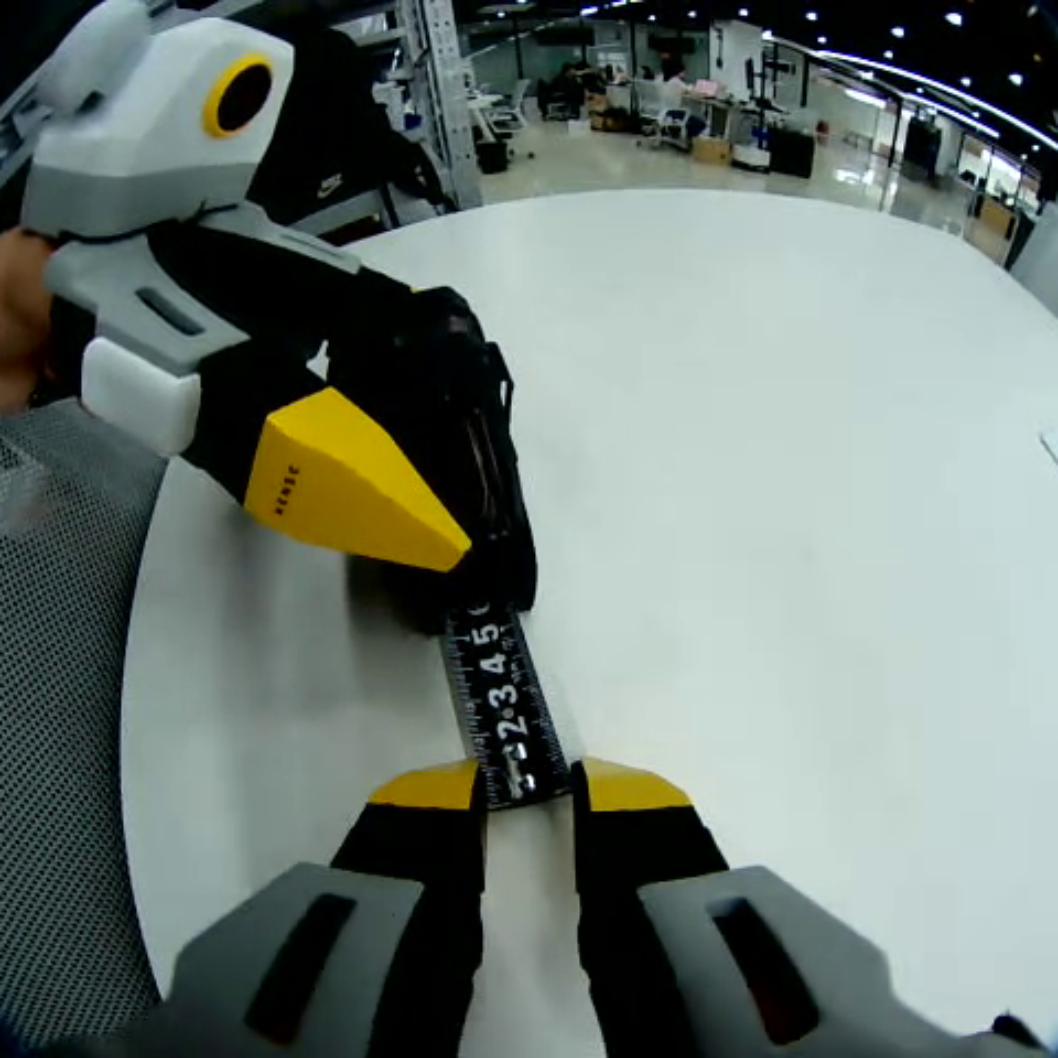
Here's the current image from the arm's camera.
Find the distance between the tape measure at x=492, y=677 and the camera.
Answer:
~5 inches
